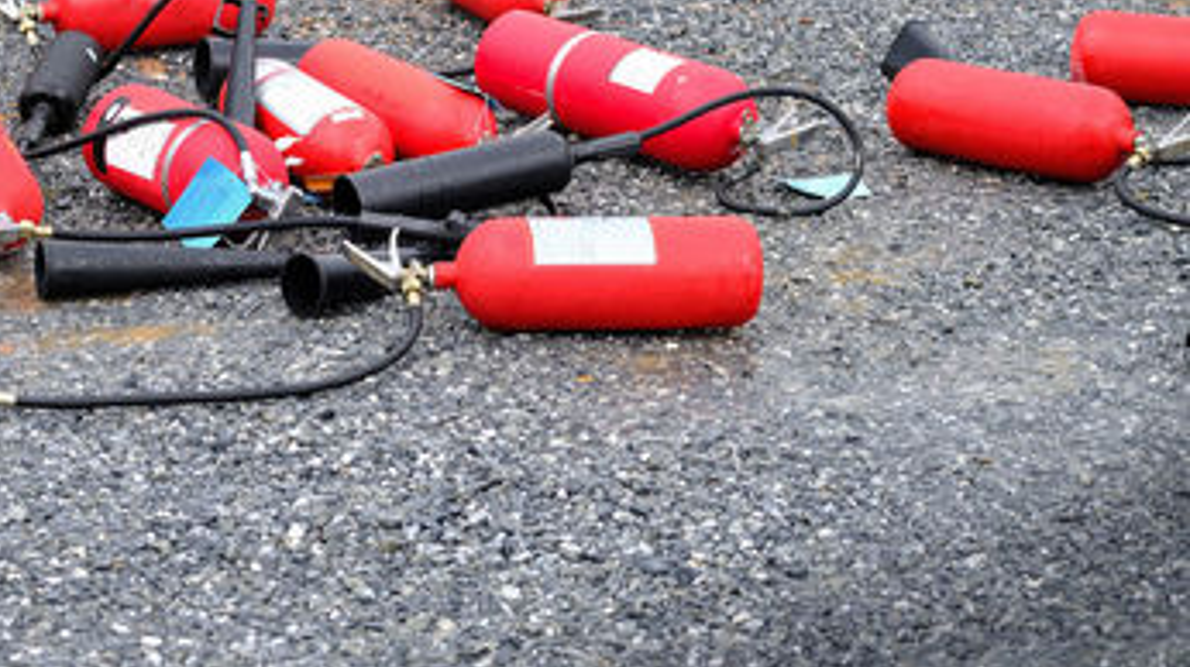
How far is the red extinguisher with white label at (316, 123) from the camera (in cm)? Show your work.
Edge pixels: (255, 71), (394, 157)
Real size ≈ 37.5 cm
Size in pixels = √((394 - 255)² + (157 - 71)²) = 163 px
Focal length ≈ 2070 px
Distance = focal length × real size / size in pixels = 2070 × 37.5 / 163 = 476.2 cm
